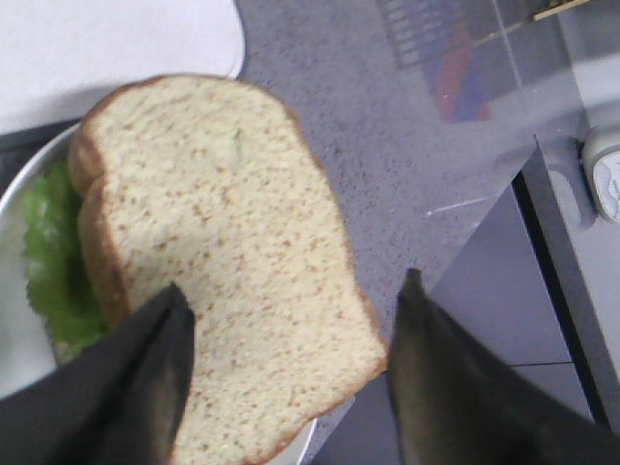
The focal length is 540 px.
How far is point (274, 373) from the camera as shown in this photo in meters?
0.202

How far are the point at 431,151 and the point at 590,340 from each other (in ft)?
2.142

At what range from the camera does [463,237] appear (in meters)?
0.555

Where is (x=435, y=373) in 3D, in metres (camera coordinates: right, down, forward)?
(0.022, 0.025, 0.096)

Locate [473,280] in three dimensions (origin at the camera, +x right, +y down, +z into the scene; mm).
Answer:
(307, 90, 1030)

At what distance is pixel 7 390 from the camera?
0.605 ft

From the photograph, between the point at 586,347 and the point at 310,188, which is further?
the point at 586,347

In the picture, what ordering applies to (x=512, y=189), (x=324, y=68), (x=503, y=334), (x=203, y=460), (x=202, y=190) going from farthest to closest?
1. (x=503, y=334)
2. (x=512, y=189)
3. (x=324, y=68)
4. (x=202, y=190)
5. (x=203, y=460)

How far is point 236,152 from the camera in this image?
0.696 ft

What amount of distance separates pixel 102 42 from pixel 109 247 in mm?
114

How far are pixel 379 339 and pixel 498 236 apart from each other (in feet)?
2.608

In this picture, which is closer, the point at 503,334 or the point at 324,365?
the point at 324,365

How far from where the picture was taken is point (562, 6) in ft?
3.593

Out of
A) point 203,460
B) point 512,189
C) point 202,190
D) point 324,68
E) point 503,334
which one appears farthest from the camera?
point 503,334

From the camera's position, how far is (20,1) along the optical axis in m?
0.206

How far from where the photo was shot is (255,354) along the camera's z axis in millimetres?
197

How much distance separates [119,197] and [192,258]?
0.104 feet

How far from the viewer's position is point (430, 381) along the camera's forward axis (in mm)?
99

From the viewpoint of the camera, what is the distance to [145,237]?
0.176 meters

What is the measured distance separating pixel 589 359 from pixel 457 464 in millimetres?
1053

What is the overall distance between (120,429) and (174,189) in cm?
11.7

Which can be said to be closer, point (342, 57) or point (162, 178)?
point (162, 178)

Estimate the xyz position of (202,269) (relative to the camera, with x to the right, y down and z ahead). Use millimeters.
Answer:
(-37, 13, 188)
